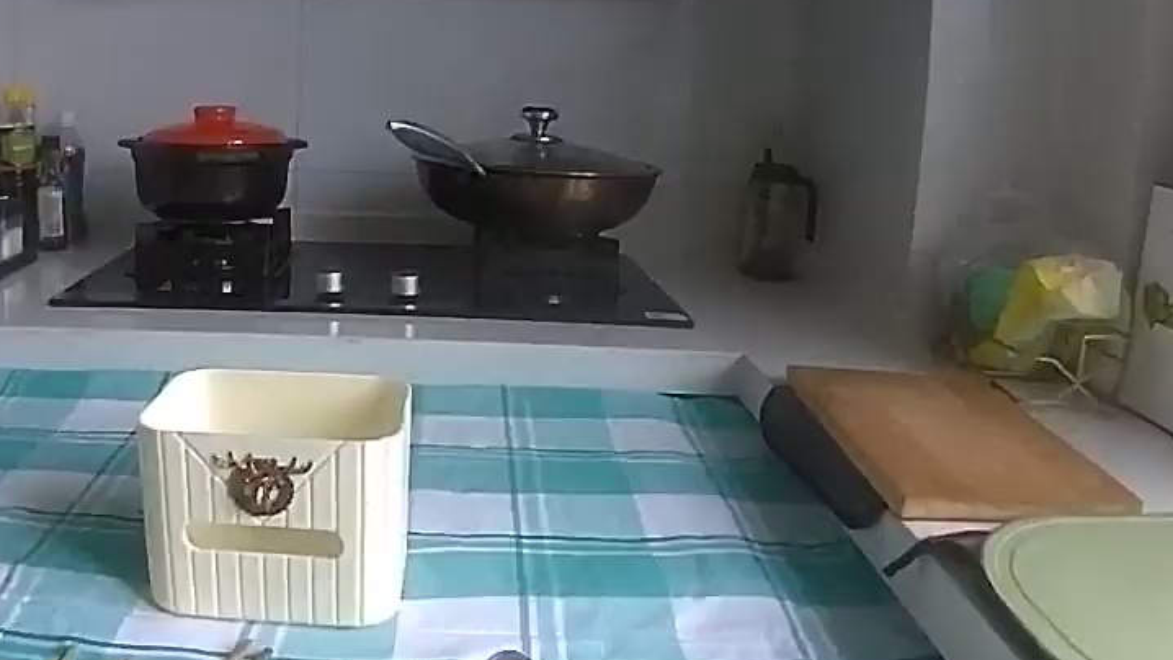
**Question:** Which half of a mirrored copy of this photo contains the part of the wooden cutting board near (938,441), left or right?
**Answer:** left

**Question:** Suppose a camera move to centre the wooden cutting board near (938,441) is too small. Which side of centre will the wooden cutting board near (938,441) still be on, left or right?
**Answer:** right

